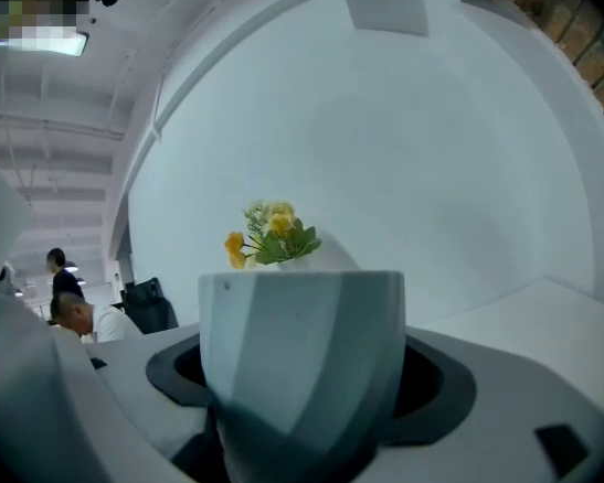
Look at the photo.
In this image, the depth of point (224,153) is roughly 53.0 centimeters.
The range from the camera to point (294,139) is 40.8 centimeters.
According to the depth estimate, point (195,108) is 62.0 centimeters from the camera.
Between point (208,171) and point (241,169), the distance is 19.4 centimeters.
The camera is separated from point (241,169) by 49.7 centimeters.
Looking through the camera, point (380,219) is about 33.8 centimeters away.
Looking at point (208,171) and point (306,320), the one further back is point (208,171).
